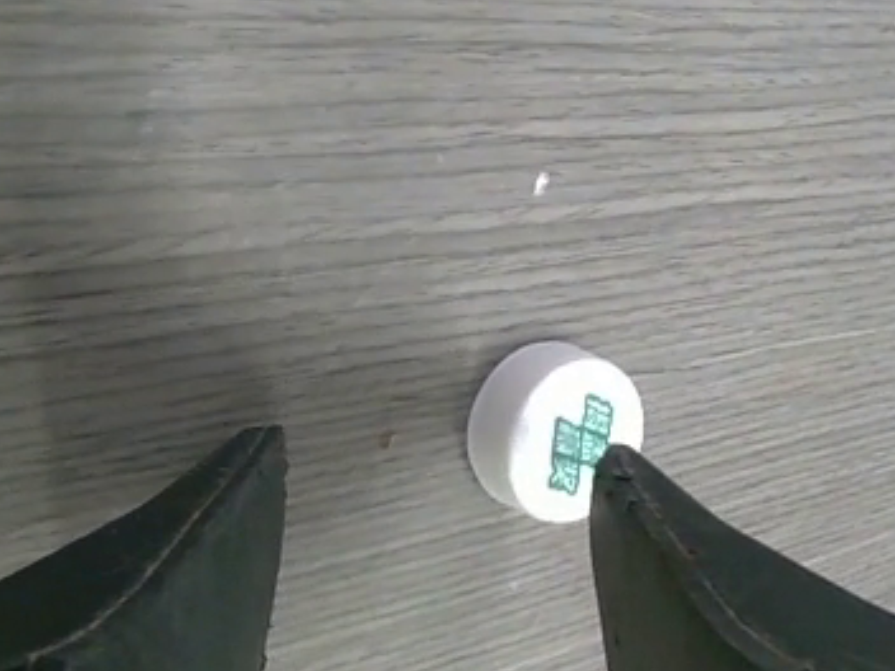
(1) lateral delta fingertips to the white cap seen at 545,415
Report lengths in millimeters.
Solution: Looks like 18 mm right.
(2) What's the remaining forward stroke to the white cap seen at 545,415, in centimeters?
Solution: Something like 1.4 cm.
